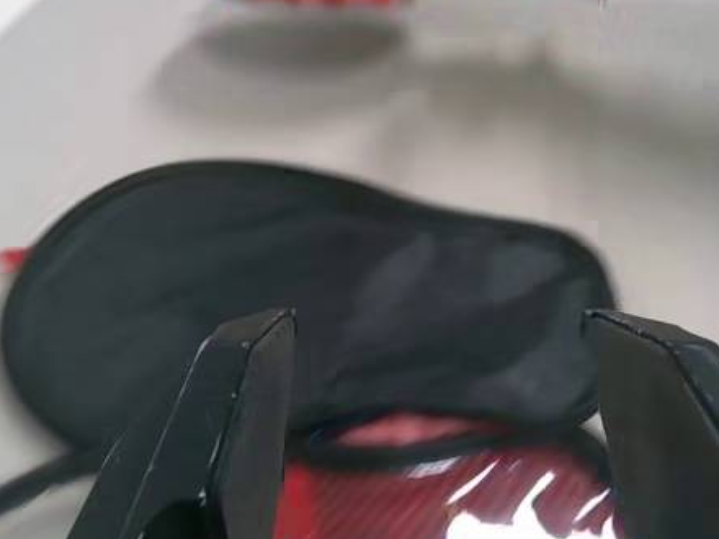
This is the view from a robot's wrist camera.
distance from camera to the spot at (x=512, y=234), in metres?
It's roughly 0.276 metres from the lens.
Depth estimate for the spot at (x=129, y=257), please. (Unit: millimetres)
It's 299 millimetres away.
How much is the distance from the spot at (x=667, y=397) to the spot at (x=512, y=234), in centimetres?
It's about 20.6 centimetres.
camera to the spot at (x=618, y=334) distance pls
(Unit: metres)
Estimated at 0.091 metres.
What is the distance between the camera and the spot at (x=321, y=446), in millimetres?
Estimated at 219 millimetres.
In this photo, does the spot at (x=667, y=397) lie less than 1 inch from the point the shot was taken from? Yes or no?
No
